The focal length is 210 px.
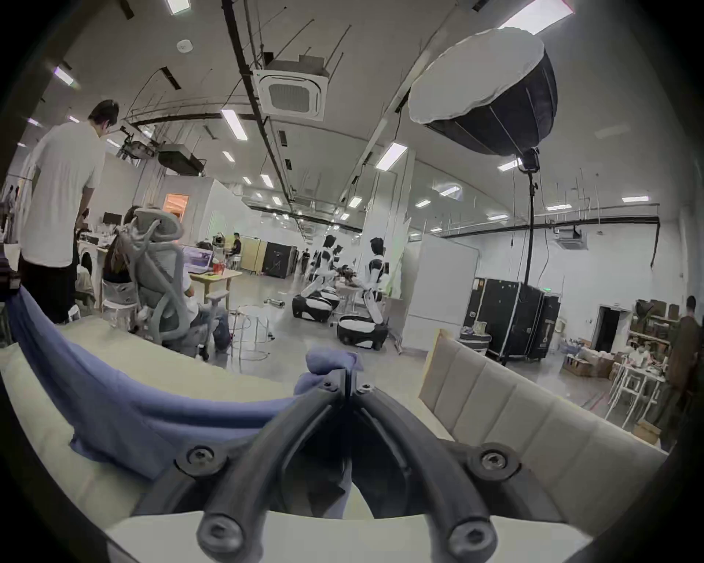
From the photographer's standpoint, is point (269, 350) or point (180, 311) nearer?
point (180, 311)

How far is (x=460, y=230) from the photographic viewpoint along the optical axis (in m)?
7.759

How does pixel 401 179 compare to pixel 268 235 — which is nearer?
pixel 401 179

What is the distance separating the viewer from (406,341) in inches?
115.87

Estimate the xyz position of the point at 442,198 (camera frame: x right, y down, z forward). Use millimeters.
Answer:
(3321, -3066, 6869)

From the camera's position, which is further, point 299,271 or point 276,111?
point 299,271

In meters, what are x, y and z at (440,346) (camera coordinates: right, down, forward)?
(0.416, 0.303, 0.893)

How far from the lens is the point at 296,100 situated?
217.6cm

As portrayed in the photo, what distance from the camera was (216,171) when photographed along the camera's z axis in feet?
19.727

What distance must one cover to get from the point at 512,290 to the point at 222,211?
27.179 feet

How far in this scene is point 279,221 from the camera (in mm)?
7522

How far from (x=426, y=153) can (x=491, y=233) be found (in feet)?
12.339

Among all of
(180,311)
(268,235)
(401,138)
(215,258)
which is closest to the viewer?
(180,311)

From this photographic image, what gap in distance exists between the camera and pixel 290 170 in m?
7.515

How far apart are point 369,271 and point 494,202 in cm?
699.5

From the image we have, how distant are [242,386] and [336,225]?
7403 mm

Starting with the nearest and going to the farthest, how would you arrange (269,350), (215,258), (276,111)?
(215,258) → (269,350) → (276,111)

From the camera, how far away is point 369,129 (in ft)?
15.643

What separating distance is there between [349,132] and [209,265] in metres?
5.546

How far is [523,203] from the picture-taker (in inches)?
203.60

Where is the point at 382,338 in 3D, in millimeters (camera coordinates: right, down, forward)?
(414, 768, 2771)

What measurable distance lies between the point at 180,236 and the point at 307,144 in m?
6.791

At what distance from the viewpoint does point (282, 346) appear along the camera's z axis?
226.4cm
